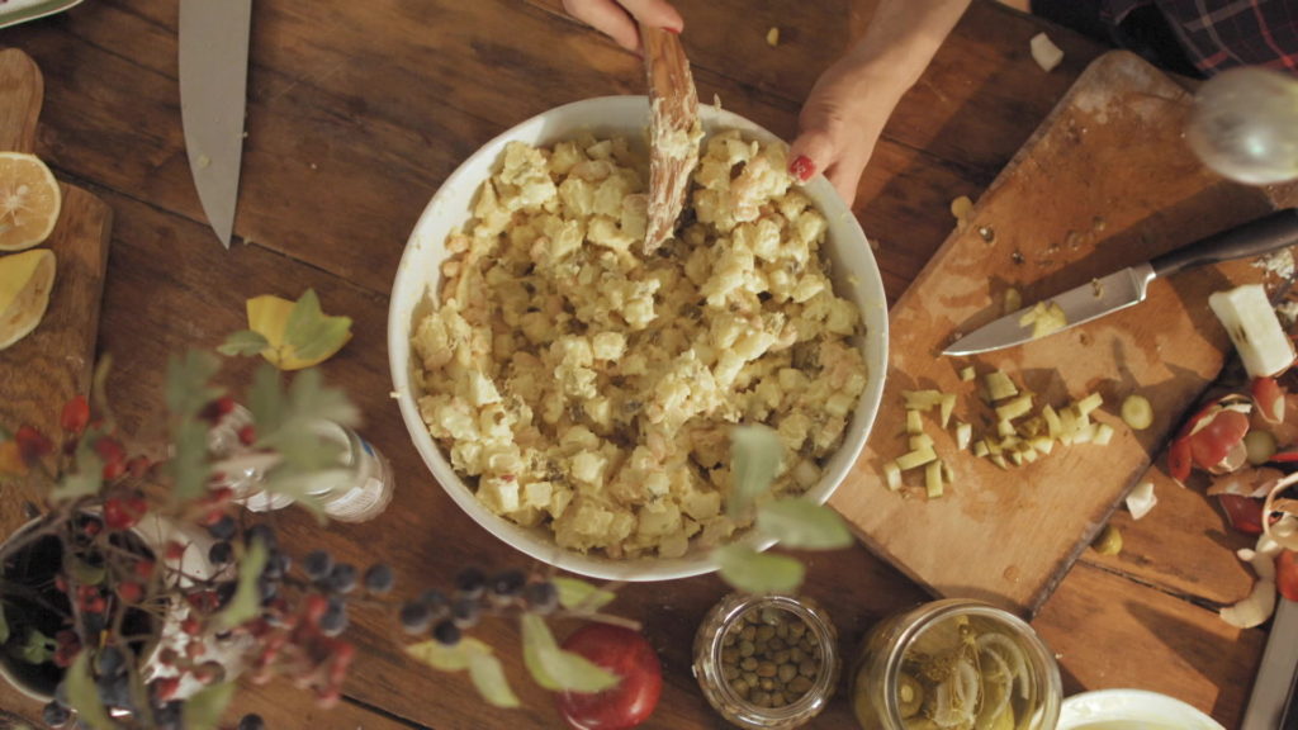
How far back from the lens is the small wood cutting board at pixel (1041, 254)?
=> About 78.1 cm.
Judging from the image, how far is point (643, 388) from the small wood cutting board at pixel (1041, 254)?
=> About 26.6 cm.
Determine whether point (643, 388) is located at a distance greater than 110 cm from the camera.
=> No.
